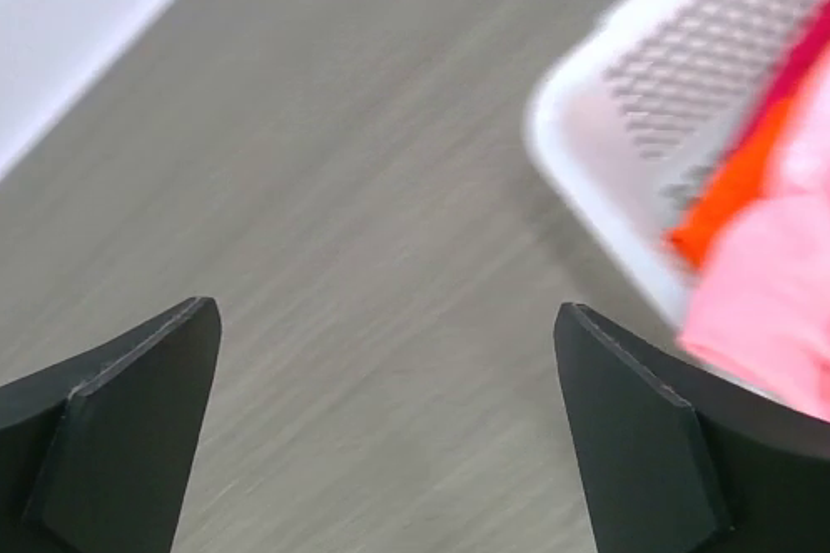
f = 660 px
| left or right from the fingertips to the basket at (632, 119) | Right. |
| end effector lateral offset to the cloth at (805, 306) | Right 15.7 cm. |
| remaining stroke from the gripper tips to the basket | 17.2 cm. |
| camera depth of the cloth at (805, 306) | 24.3 cm. |
